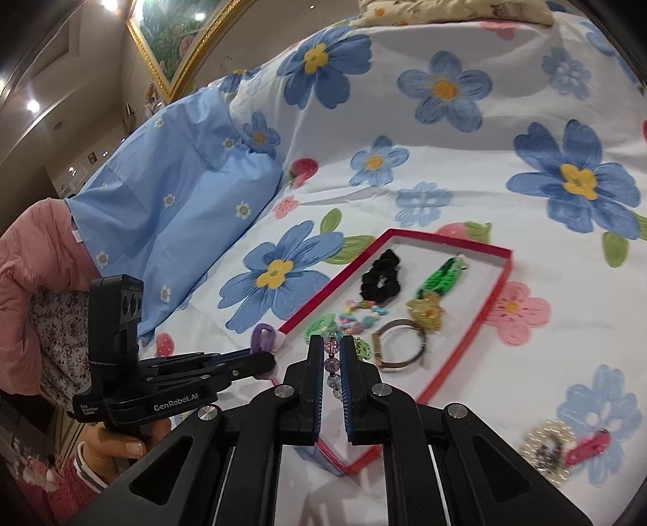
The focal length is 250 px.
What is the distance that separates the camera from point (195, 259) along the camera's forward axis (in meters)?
0.599

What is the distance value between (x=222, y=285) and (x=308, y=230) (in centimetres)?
23.6

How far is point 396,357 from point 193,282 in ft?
1.848

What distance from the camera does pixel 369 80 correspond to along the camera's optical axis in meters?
0.388

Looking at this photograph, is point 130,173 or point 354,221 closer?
point 354,221

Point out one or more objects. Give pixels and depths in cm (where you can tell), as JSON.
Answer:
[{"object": "blue pillow", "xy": [174, 211], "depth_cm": 67.7}, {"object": "glass bead bracelet", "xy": [332, 348]}, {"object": "pink clasp", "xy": [590, 448]}, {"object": "red-rimmed tray", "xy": [477, 320], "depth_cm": 20.6}]

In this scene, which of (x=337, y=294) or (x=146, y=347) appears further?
(x=146, y=347)

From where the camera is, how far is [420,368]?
224mm

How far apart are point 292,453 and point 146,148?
94.2 centimetres

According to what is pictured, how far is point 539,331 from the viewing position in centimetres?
17.6

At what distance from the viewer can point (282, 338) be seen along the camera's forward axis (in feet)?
0.761

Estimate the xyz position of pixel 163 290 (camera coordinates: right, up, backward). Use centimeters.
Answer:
(-44.1, -3.4, -55.9)

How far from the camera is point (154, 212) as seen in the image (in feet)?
2.105

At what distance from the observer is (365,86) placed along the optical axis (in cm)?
40.3

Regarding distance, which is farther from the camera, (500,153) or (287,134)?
(287,134)

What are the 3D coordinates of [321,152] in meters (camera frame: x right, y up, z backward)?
(-0.019, 0.328, -0.595)

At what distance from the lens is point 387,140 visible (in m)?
0.475

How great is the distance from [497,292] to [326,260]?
280 mm
